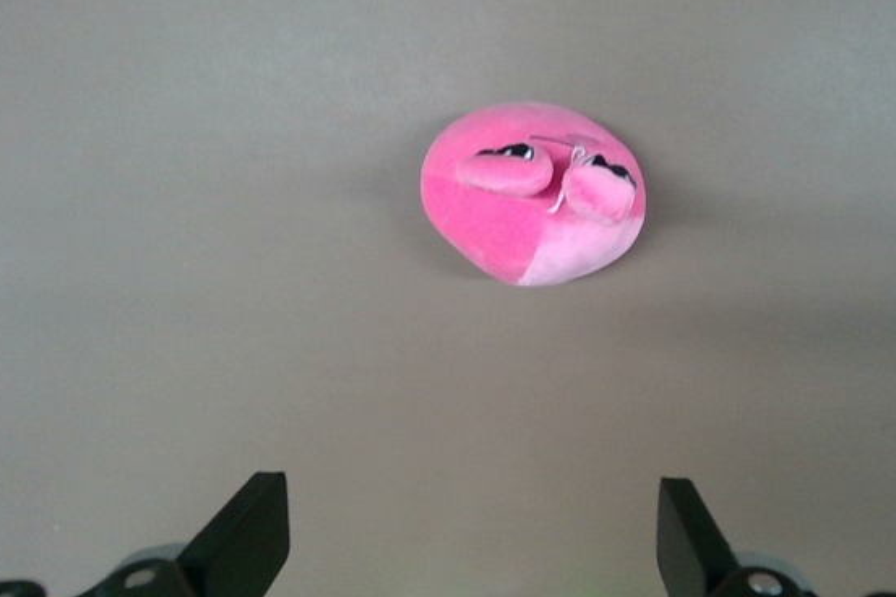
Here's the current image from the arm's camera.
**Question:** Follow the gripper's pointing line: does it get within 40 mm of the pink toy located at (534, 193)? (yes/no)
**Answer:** No

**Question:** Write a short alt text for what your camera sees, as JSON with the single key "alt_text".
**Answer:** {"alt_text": "A rounded pink plush toy on a plain grey surface, with two dark gripper fingers at the bottom edge."}

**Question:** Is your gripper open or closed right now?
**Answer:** My gripper is open, with its two fingers spread well apart.

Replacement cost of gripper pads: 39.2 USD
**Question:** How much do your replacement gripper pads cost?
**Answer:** 39.2 USD

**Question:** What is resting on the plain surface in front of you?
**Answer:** A pink plush toy is on the grey surface.

